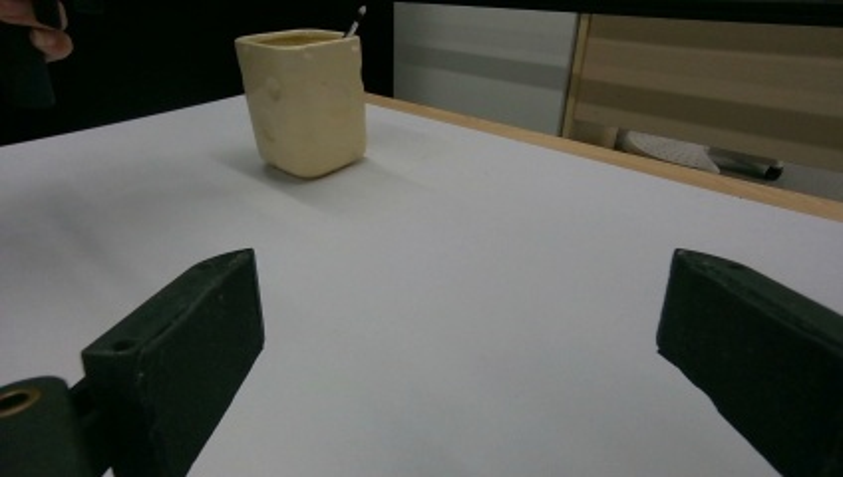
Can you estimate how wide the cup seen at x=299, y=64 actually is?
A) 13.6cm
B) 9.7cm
B
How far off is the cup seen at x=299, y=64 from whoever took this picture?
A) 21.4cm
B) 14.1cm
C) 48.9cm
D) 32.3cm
D
